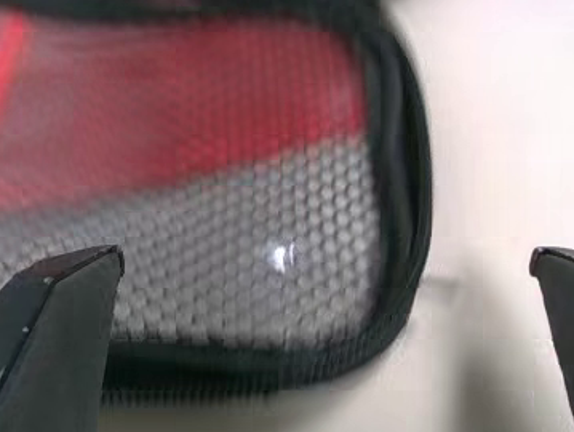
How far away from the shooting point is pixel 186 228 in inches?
5.54

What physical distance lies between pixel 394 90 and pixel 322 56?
0.024 meters

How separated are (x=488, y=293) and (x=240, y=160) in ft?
0.208

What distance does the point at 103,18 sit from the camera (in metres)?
0.187

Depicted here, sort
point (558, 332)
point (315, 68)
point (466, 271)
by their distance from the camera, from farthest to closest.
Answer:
1. point (315, 68)
2. point (466, 271)
3. point (558, 332)

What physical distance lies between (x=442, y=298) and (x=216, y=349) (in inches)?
1.72

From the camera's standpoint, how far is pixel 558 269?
3.93 inches

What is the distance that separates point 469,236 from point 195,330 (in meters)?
0.058

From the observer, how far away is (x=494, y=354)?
0.374 feet

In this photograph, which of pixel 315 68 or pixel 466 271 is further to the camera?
pixel 315 68

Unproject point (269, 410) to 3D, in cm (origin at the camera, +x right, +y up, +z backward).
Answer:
(-0.3, -3.5, -11.4)

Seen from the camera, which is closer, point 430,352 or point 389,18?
point 430,352

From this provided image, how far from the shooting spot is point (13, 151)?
166mm

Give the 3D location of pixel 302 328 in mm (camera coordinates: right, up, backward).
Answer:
(3, -22, -122)

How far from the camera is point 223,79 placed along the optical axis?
16.7 cm

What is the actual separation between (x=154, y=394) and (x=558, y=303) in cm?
7.1

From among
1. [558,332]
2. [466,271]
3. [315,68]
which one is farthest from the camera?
[315,68]

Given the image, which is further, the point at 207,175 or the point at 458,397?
the point at 207,175

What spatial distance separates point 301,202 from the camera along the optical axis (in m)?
0.140

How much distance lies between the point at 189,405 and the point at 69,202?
0.205 ft

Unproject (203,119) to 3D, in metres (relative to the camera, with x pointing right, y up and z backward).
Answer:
(-0.021, 0.024, -0.160)

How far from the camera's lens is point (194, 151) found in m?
0.154

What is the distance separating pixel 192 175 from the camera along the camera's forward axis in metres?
0.150
